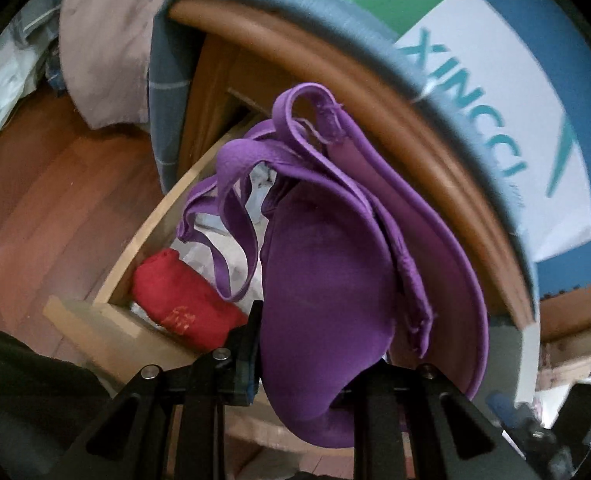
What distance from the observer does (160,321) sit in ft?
0.57

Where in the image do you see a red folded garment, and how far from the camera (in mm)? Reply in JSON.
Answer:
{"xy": [182, 305], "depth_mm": 178}

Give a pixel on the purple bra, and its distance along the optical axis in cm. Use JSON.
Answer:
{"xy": [330, 293], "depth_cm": 7.3}

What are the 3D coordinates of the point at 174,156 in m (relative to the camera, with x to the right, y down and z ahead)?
(-0.140, -0.099, 0.244)

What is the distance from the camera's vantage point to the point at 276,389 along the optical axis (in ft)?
0.25

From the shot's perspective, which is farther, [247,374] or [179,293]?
[179,293]

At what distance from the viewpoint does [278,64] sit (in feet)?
0.32

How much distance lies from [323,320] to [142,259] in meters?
0.17

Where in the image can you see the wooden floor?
[58, 200]

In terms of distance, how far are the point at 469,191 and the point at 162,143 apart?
11.11 inches

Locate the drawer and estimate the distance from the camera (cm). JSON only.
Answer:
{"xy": [143, 231], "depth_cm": 16.4}

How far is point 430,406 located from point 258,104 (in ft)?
0.64

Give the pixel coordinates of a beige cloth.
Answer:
(100, 48)

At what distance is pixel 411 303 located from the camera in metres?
0.07

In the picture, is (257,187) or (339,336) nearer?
(339,336)

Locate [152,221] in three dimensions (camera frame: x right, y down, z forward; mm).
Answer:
(-116, -16, 170)

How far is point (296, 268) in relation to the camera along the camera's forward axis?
0.260ft

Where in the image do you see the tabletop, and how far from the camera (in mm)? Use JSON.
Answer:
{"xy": [427, 138], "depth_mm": 107}

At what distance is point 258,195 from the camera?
10.58 inches

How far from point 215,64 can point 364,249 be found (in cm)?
16.3

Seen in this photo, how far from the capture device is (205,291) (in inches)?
7.64

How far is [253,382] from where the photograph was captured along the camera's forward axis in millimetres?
69
